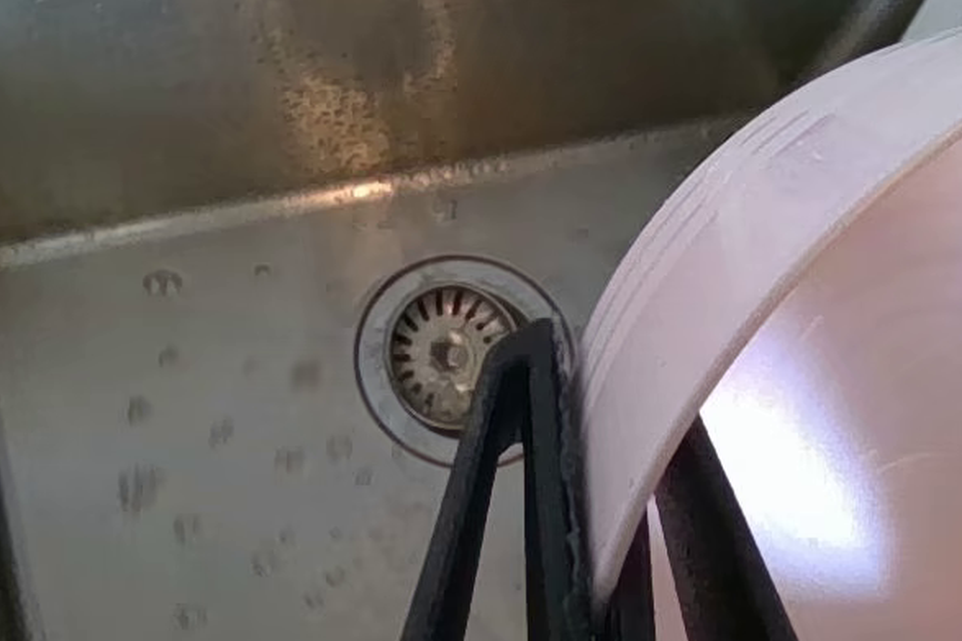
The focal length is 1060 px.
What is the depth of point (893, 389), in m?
0.182
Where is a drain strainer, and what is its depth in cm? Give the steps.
Pixel: (453, 305)
Opposite edges: (379, 423), (497, 263)
Size in the image = √((497 − 379)² + (423 − 263)²) = 199 px
Real size ≈ 11.0 cm
Depth = focal length × real size / size in the image = 1060 × 11.0 / 199 = 58.6 cm
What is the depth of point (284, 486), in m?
0.528
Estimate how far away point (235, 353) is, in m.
0.542
